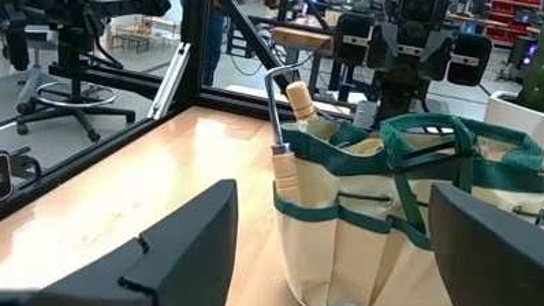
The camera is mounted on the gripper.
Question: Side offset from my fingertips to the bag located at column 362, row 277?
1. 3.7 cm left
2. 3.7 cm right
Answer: 2.

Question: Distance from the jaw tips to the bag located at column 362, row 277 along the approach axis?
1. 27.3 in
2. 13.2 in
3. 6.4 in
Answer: 3.

